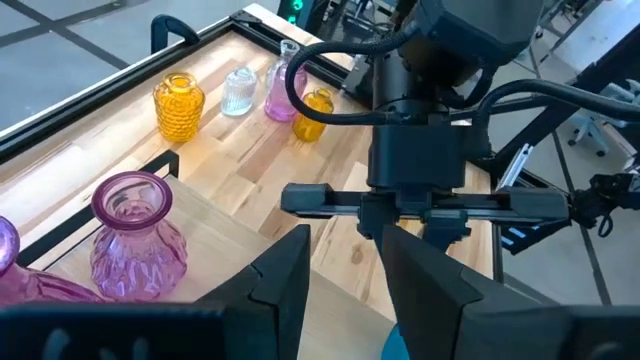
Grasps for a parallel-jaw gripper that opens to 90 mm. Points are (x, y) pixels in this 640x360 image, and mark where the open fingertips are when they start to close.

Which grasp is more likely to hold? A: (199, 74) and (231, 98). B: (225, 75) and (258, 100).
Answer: B

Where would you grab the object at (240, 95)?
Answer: [[220, 83], [257, 93]]

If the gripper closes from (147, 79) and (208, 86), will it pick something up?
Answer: No

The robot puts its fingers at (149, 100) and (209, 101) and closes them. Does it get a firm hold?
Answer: Yes

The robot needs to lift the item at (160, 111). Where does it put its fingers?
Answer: [[148, 100], [209, 96]]

